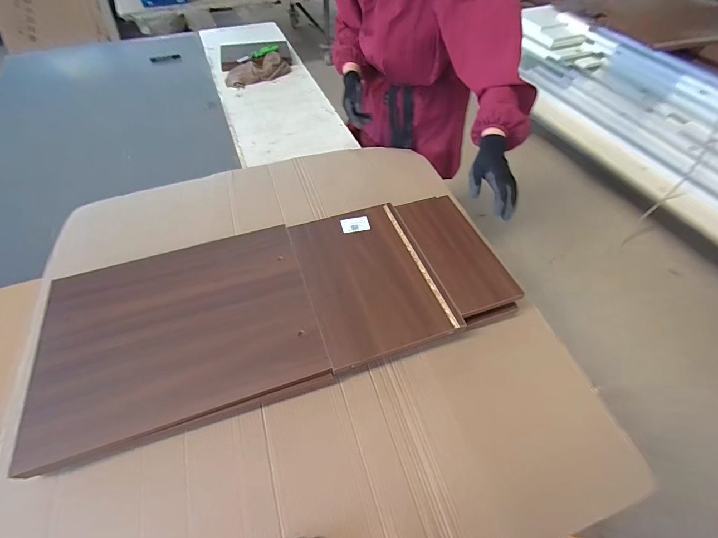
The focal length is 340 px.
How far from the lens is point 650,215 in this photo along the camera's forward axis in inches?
70.72

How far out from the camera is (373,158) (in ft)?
3.408

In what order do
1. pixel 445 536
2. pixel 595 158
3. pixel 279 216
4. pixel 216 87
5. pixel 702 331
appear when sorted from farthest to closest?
pixel 595 158
pixel 702 331
pixel 216 87
pixel 279 216
pixel 445 536

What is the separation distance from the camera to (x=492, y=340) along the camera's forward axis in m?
0.654

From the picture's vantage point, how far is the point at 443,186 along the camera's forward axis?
928mm

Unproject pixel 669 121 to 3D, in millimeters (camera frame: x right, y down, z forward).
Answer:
(1553, -742, 1736)

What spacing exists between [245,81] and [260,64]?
0.416 ft

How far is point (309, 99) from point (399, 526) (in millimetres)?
1397

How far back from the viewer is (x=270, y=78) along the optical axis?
1465 millimetres

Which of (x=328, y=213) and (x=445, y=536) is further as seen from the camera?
(x=328, y=213)

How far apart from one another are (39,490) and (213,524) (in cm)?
27.1

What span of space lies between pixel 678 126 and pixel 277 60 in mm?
1957

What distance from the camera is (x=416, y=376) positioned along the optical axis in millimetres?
597

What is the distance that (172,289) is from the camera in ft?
2.104

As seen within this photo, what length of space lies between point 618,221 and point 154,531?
235.5 cm

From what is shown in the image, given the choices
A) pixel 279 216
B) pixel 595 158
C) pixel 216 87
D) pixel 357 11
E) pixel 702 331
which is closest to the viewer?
pixel 279 216

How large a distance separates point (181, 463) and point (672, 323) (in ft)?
7.099

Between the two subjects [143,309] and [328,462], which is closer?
[328,462]

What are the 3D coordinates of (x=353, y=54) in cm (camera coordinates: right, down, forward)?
(-1.9, -65.5, 103.3)

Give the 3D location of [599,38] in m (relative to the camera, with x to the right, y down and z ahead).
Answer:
(1.351, -1.303, 1.947)

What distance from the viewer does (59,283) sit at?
61.1 centimetres

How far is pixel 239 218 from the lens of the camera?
81.9 cm

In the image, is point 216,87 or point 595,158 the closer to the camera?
point 216,87
